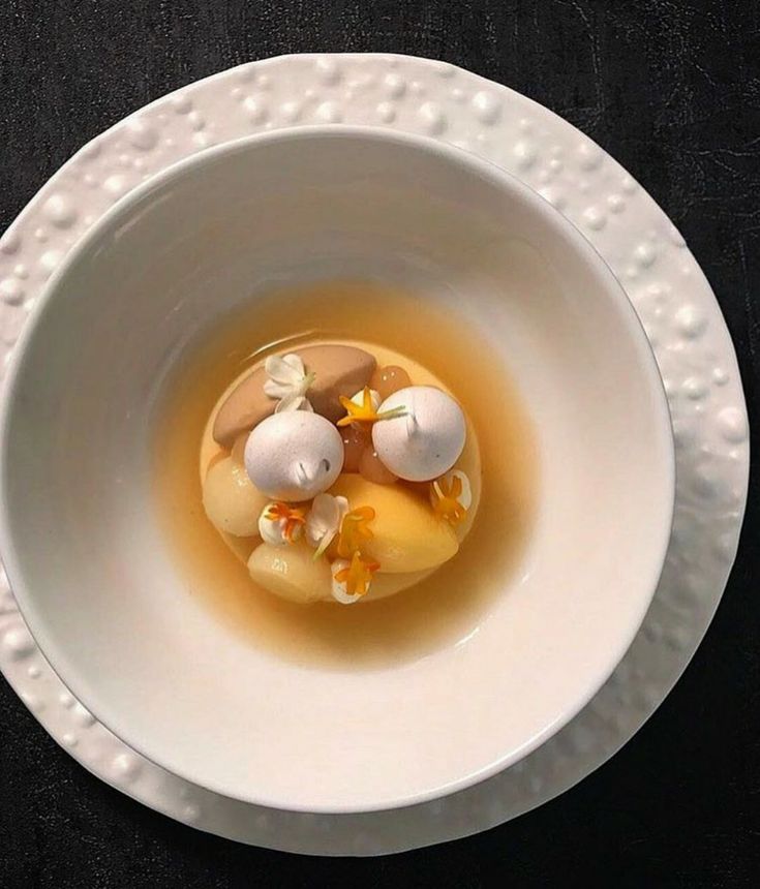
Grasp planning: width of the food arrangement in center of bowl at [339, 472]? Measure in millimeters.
approx. 80 millimeters
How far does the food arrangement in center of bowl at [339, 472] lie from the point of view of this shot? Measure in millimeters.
approx. 424 millimeters
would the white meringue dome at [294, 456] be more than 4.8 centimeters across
no
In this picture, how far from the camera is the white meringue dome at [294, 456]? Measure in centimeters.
approx. 40.4 centimeters
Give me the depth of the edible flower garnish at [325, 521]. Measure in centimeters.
approx. 41.7 centimeters
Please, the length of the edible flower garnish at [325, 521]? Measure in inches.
approx. 0.7 inches
